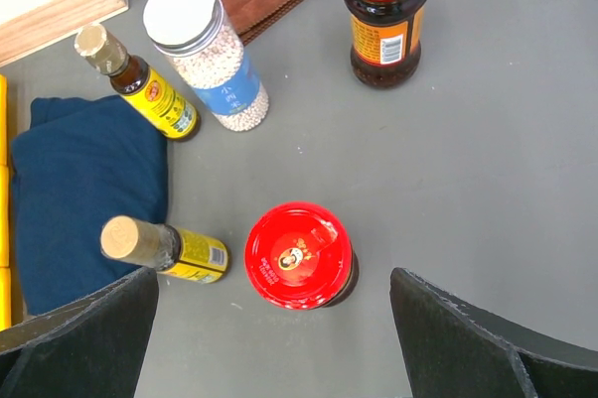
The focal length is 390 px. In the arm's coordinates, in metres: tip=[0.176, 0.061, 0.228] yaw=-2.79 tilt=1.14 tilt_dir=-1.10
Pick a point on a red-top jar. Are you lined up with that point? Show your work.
Red-top jar: pixel (301, 264)
Where the gripper would land if it went straight down: (310, 292)
Gap right in the image ≈ -0.005 m
Gap up in the image ≈ 0.017 m
Image right, in the arm's axes = (cos(yaw), sin(yaw)) = (cos(-2.79), sin(-2.79)) = (-0.939, -0.344)
Image up, in the arm's axes = (-sin(yaw), cos(yaw)) = (0.344, -0.939)
Move = gap right * image right + gap up * image up = -0.005 * (-0.939, -0.344) + 0.017 * (0.344, -0.939) = (0.011, -0.014) m
Goal = tip + move = (0.176, 0.061) + (0.011, -0.014) = (0.187, 0.047) m
Distance to move = sqrt(0.011^2 + (-0.014)^2) = 0.018 m
Lined up (within 0.02 m)? 0.018 < 0.02, so yes
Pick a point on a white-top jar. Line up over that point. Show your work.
White-top jar: pixel (189, 27)
Where the gripper would land if it went straight down: (310, 292)
Gap right in the image ≈ -0.080 m
Gap up in the image ≈ 0.184 m
Image right, in the arm's axes = (cos(yaw), sin(yaw)) = (cos(-2.79), sin(-2.79)) = (-0.939, -0.344)
Image up, in the arm's axes = (-sin(yaw), cos(yaw)) = (0.344, -0.939)
Move = gap right * image right + gap up * image up = -0.080 * (-0.939, -0.344) + 0.184 * (0.344, -0.939) = (0.138, -0.145) m
Goal = tip + move = (0.176, 0.061) + (0.138, -0.145) = (0.314, -0.084) m
Distance to move = sqrt(0.138^2 + (-0.145)^2) = 0.200 m
Lined up already (within 0.02 m)? 0.200 >= 0.02, so no
